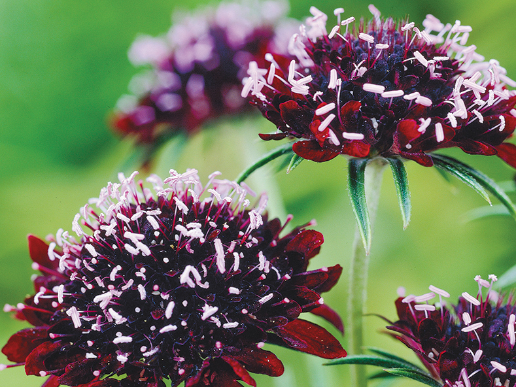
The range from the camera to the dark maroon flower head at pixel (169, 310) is 17.3 cm.
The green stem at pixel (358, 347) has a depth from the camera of 19.8 cm.
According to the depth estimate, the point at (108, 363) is 17.8 cm from the camera.
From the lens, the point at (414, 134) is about 17.5 cm away.
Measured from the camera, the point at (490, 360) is 18.2 cm away.
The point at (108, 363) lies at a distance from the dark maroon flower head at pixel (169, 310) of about 1.4 cm.
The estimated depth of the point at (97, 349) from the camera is 17.9 cm.
